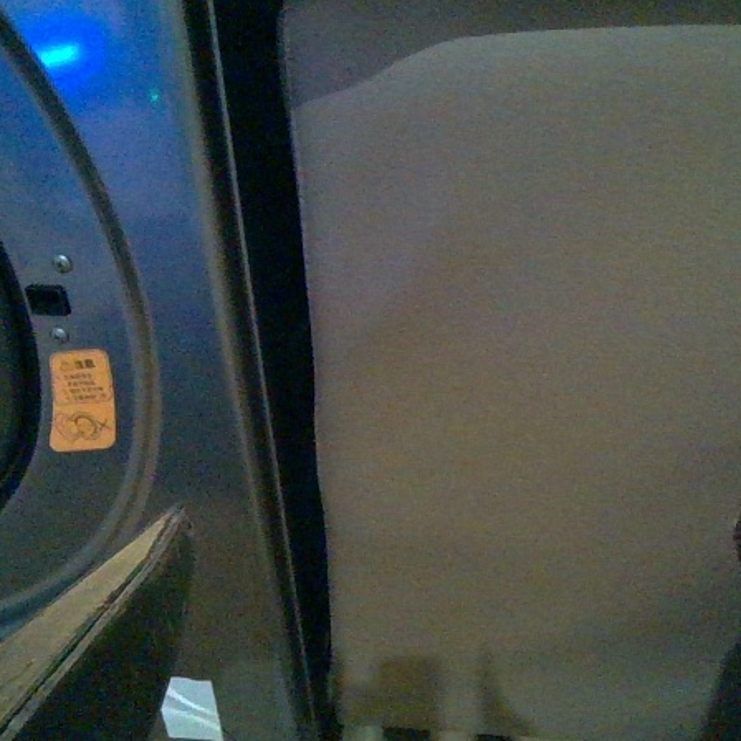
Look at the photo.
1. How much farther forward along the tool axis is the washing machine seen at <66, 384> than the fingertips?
19.8 cm.
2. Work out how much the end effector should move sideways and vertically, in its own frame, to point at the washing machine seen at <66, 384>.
Left 17.0 cm, down 9.8 cm.
